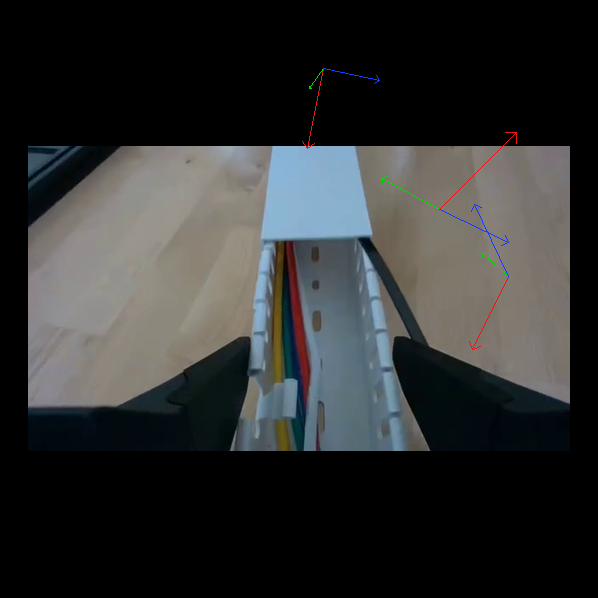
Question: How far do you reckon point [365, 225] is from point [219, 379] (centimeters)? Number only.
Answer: 8.9

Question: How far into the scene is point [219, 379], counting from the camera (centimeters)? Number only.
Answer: 7.5

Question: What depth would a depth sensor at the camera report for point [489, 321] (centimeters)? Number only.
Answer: 14.6

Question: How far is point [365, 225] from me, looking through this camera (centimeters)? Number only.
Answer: 12.3

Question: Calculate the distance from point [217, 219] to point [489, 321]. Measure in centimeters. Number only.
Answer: 18.8

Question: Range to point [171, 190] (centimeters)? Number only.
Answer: 23.0

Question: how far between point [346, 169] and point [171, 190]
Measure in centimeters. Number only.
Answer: 16.0

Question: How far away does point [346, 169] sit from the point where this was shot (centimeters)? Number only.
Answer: 14.4

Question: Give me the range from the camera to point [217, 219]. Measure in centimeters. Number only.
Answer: 20.5

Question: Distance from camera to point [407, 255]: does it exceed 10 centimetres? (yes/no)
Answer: yes

